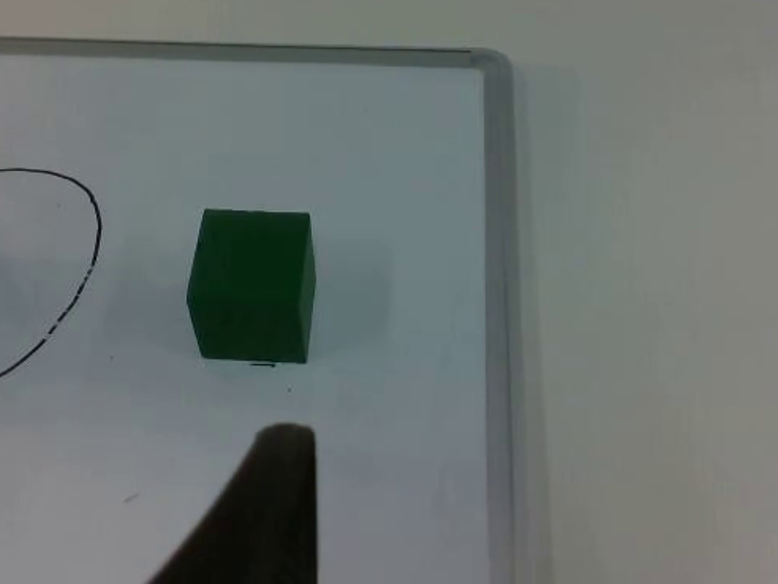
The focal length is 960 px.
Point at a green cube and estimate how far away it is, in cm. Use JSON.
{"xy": [252, 287], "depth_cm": 39.7}
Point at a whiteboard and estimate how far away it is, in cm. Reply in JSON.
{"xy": [68, 472], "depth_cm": 40.2}
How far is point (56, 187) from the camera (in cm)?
51.0
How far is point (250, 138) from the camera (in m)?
0.531
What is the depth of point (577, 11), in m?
0.600
